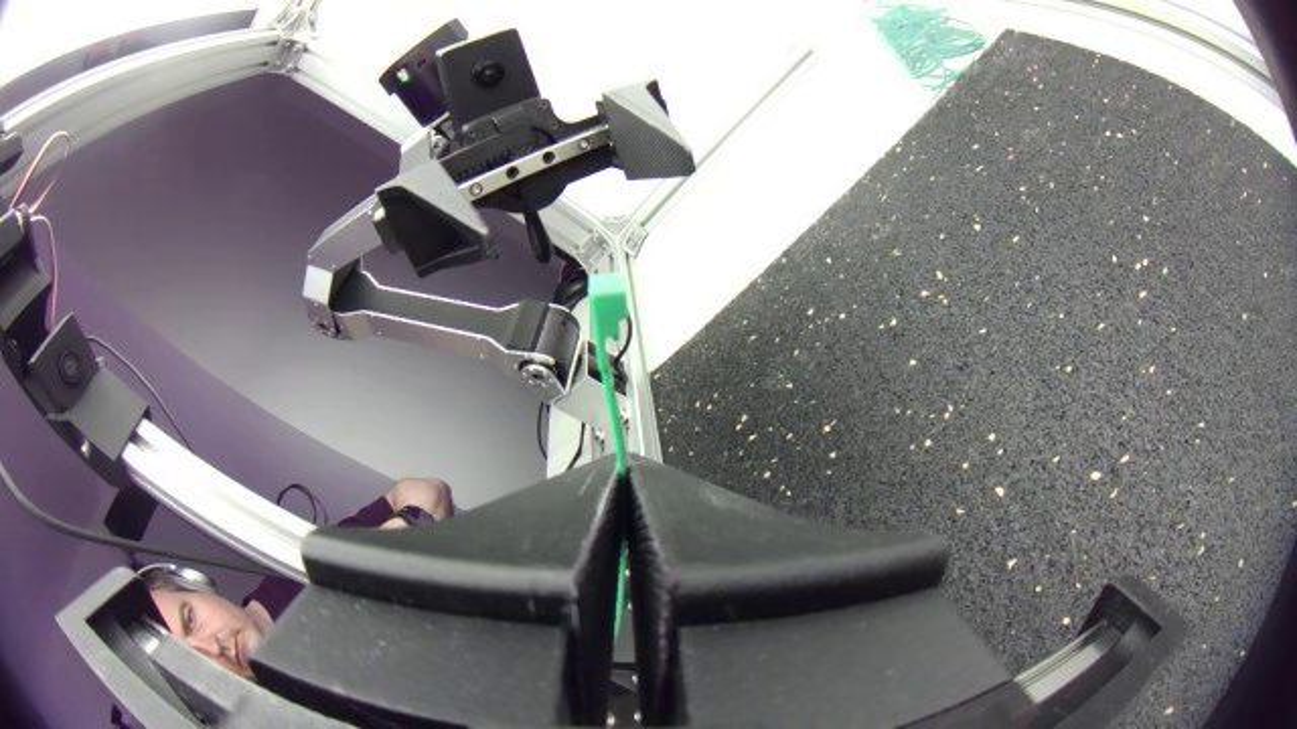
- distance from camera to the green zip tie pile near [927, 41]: 34 cm.
